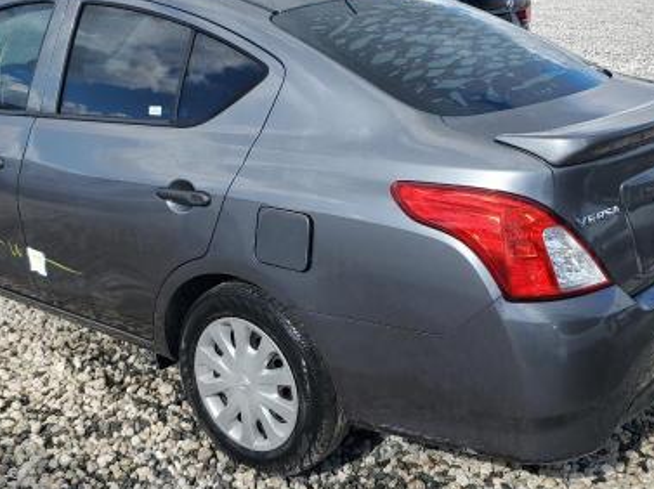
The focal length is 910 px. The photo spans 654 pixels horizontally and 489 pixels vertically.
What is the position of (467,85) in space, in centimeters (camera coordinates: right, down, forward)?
(45, -51, 295)

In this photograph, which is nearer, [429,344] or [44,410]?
[429,344]

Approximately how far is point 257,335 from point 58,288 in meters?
1.03

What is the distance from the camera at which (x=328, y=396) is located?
2.81 metres

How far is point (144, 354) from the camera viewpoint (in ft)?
13.1

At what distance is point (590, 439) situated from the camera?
102 inches

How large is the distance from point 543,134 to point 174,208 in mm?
1179

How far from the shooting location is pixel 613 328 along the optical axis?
251 cm

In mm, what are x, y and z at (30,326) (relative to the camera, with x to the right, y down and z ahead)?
(-1414, 393, 4256)

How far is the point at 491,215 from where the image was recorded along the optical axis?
7.99 feet

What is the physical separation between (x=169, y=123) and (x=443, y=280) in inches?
45.8

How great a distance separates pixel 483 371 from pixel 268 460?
2.93ft

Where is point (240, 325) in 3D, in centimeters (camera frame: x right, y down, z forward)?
(-28, 26, 293)

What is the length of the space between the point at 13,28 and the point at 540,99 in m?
2.14

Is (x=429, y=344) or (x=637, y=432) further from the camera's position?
(x=637, y=432)

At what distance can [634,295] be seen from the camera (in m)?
2.63

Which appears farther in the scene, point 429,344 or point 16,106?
point 16,106

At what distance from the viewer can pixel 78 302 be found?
11.4 ft

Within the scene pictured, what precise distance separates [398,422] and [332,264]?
51 cm

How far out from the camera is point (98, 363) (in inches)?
154

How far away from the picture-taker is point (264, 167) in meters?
2.79
